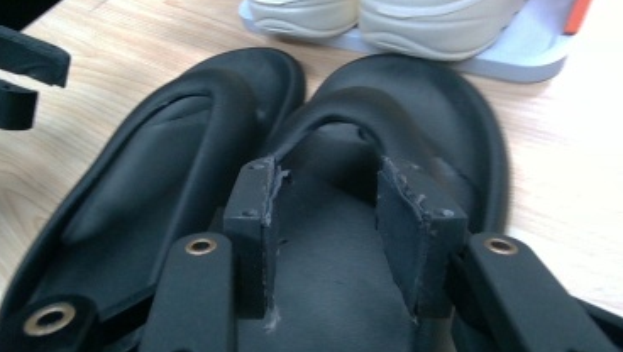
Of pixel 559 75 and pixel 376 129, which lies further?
pixel 559 75

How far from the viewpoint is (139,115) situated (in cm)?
22.1

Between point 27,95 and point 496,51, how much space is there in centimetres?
25.4

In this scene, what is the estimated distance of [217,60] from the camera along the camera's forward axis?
26.1cm

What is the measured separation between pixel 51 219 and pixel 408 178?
20.4 centimetres

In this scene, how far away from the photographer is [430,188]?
85mm

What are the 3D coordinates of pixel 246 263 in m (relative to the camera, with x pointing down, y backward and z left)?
(0.018, -0.076, 0.013)

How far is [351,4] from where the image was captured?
0.237m

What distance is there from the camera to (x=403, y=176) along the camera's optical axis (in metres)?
0.091

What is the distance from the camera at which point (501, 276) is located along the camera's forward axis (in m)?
0.063

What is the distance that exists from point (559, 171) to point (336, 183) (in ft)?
0.358

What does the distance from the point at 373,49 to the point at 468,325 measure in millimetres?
214

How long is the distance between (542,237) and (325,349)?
0.109 metres

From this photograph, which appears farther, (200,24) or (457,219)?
(200,24)

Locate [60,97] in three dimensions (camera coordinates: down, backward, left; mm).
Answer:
(-70, -314, 222)

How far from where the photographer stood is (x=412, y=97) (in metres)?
0.201

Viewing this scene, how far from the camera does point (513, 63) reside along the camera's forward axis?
0.687 feet

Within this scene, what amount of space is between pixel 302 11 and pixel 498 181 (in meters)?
0.154

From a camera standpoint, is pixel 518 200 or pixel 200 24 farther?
pixel 200 24

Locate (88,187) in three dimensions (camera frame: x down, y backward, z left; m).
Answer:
(0.006, -0.207, 0.128)

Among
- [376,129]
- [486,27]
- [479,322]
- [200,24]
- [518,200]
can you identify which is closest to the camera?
[479,322]

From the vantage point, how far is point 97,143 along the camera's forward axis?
0.270m

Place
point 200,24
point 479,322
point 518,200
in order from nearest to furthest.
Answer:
point 479,322 < point 518,200 < point 200,24
